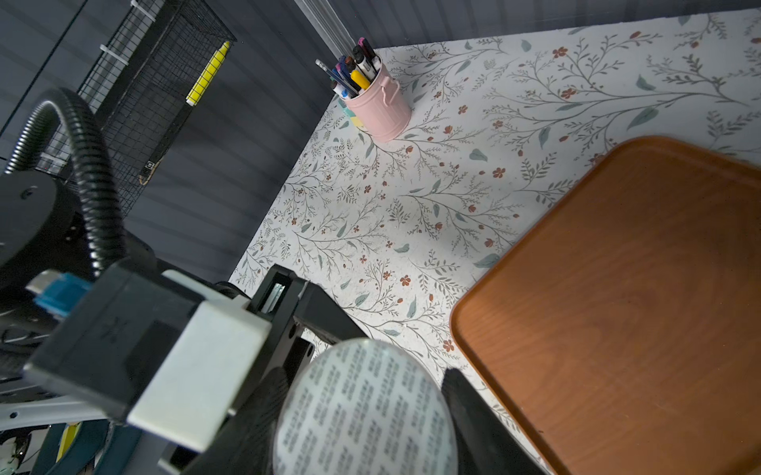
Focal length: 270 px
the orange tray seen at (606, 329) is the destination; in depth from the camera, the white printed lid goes farther
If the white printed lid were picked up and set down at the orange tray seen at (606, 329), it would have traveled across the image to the right.
